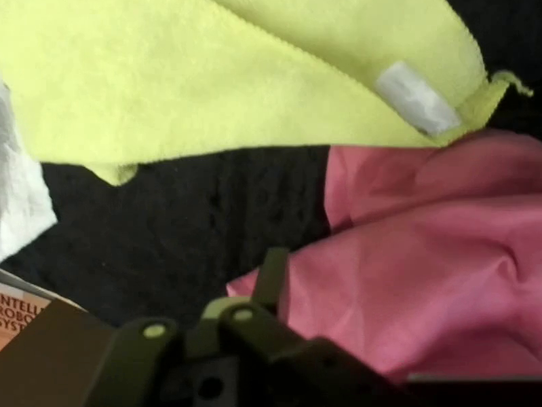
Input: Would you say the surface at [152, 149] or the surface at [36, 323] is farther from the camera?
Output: The surface at [36, 323] lies farther out.
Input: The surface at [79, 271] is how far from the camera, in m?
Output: Roughly 0.334 meters from the viewpoint.
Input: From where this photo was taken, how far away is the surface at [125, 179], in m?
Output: I'd say 0.270 meters.
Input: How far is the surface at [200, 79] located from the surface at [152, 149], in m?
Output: Somewhere around 0.035 meters.
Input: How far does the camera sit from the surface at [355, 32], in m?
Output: Maybe 0.207 meters.
